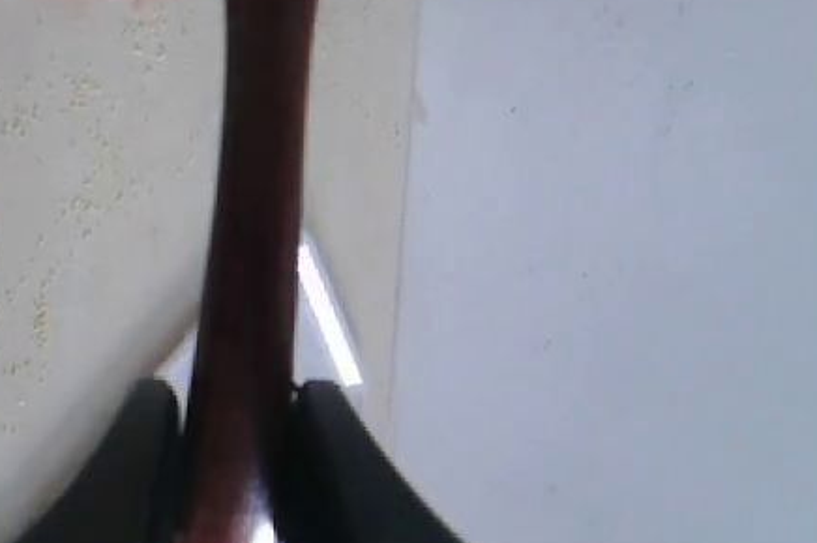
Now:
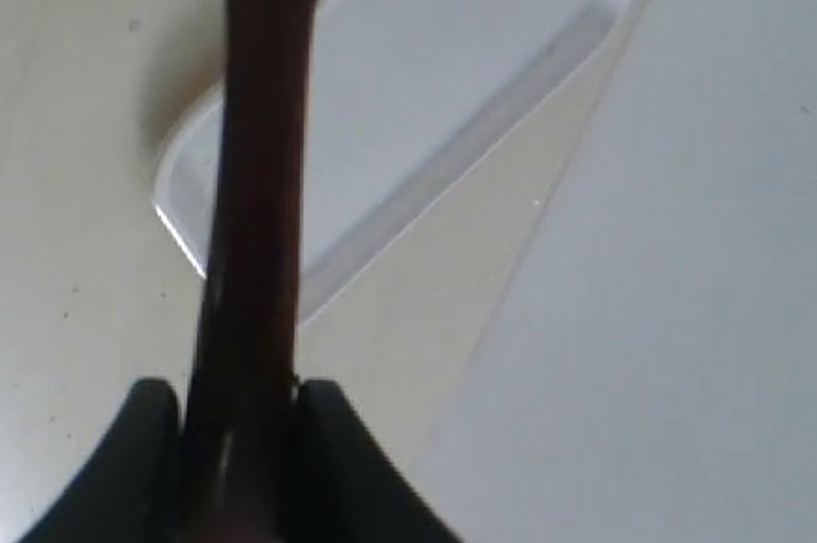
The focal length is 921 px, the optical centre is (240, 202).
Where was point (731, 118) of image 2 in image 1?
[481, 452]
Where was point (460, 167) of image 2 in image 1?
hidden
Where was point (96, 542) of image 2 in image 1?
on the gripper
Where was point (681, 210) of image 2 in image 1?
[476, 531]
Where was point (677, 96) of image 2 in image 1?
[440, 438]
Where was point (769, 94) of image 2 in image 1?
[497, 430]
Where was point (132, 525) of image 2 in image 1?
on the gripper
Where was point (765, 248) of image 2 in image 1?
out of view
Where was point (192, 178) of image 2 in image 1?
out of view
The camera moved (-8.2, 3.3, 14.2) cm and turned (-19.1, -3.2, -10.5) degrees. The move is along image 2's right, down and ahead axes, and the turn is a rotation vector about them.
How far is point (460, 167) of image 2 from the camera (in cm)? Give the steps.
Match in image 1: hidden, so can't triangulate
Depth by eye ≈ 47.3 cm
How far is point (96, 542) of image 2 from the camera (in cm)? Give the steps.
Match in image 1: it moves with the camera, so can't triangulate
Depth by eye ≈ 7.9 cm
